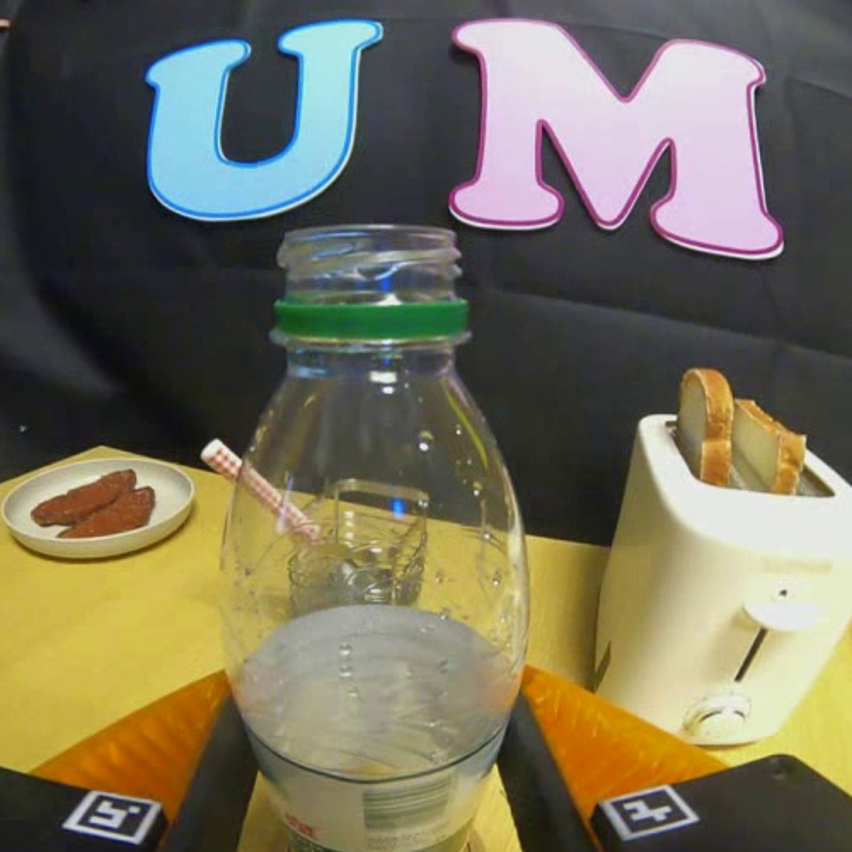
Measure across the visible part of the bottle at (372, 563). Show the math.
Physical size ≈ 5.4 cm
Edges: (222, 563), (525, 563)
Apparent size = 525 − 222 = 303 px
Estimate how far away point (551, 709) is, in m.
0.111
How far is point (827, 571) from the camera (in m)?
0.174
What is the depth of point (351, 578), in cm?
8.6
